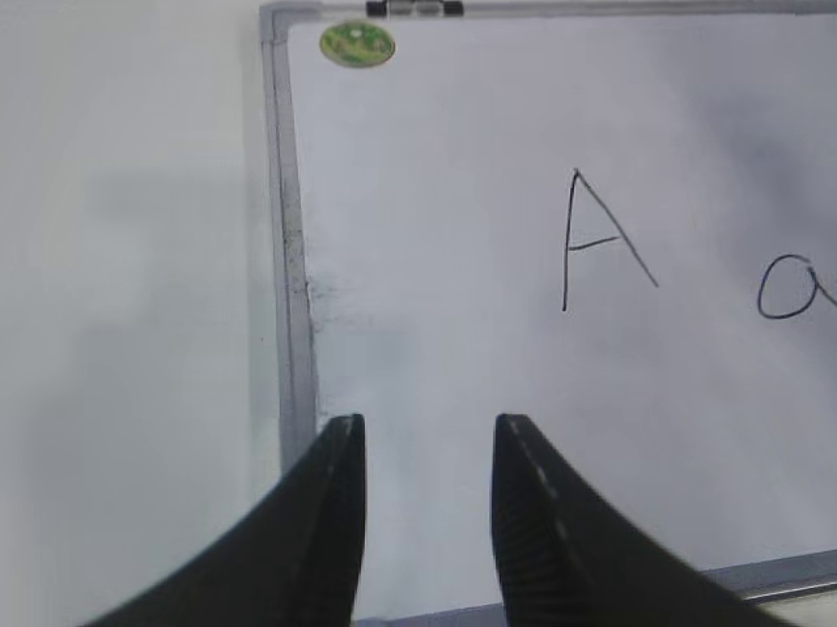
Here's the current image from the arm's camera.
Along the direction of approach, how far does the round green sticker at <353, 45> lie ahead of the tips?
Estimated 40.5cm.

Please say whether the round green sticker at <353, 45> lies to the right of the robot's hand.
no

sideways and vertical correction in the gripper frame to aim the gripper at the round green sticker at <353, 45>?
Move 5.3cm to the left and 7.2cm up.

